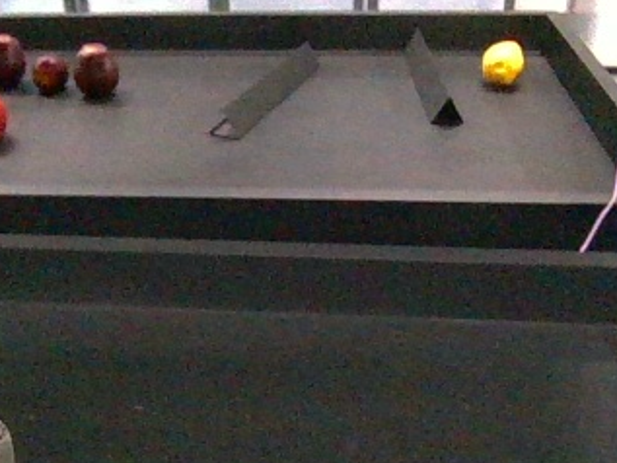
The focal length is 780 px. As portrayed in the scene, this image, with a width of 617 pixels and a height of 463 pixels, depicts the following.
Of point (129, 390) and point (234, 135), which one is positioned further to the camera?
point (234, 135)

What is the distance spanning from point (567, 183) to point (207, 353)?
0.55 meters

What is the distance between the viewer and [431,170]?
1.07 metres

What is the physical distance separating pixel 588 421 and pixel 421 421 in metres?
0.14

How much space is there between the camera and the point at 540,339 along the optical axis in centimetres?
76.8

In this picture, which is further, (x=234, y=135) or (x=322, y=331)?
(x=234, y=135)

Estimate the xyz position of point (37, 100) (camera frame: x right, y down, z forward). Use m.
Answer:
(-0.452, -0.219, 1.285)

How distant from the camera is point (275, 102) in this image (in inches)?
49.97

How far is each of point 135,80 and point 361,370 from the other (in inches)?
32.74

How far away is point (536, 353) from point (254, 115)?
2.055 feet

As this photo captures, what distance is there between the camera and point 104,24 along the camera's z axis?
148.6cm

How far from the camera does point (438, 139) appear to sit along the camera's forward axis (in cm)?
116.2

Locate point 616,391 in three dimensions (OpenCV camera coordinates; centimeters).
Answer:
(27.6, 14.5, 70.4)

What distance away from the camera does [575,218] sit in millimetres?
869

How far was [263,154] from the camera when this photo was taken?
1109mm

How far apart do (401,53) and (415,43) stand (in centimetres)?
4.8

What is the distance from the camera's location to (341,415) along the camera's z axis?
0.67 meters

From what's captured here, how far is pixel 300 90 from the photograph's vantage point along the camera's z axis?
133.7 centimetres

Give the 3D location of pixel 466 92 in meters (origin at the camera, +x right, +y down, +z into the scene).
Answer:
(0.262, -0.231, 1.331)

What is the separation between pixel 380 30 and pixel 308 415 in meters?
1.01
